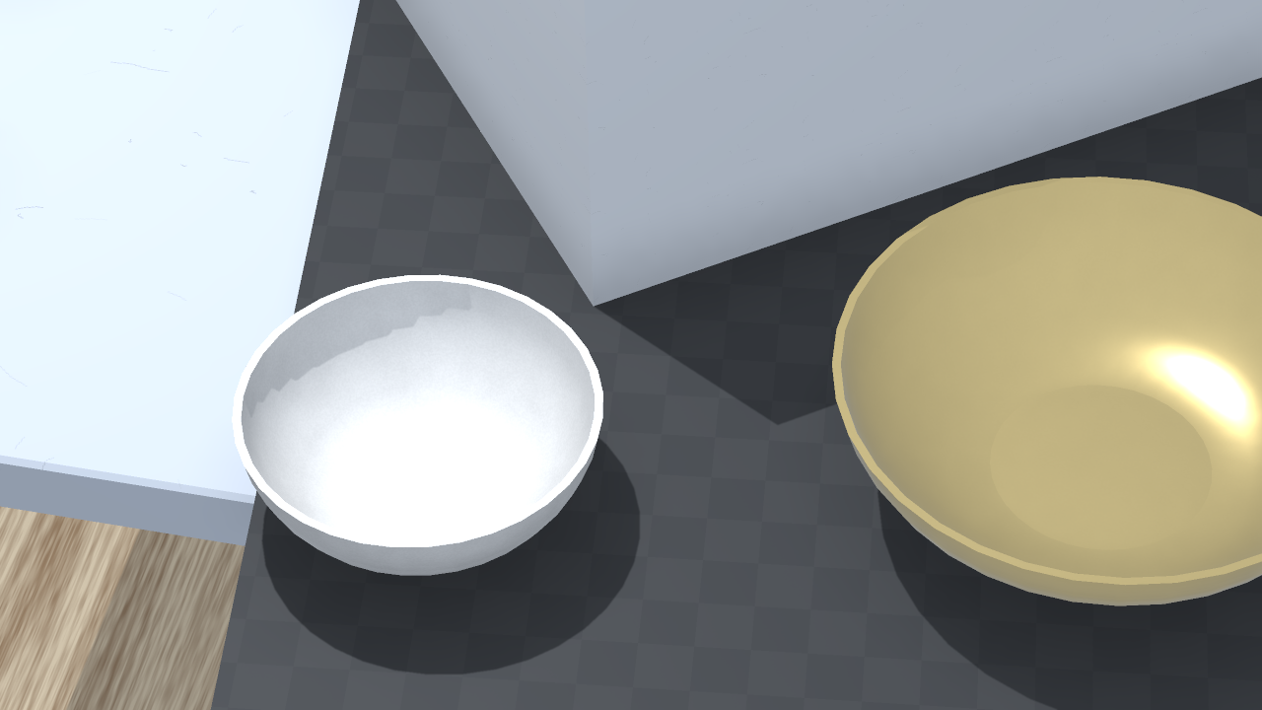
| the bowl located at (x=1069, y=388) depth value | 1.33 metres |
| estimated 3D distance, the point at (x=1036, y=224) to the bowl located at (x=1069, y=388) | 0.06 metres |
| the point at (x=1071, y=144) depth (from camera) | 1.43 metres |
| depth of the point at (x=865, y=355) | 1.30 metres |
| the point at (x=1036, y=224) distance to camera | 1.34 metres |
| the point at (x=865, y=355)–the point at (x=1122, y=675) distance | 0.14 metres |
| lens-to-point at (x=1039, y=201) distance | 1.34 metres |
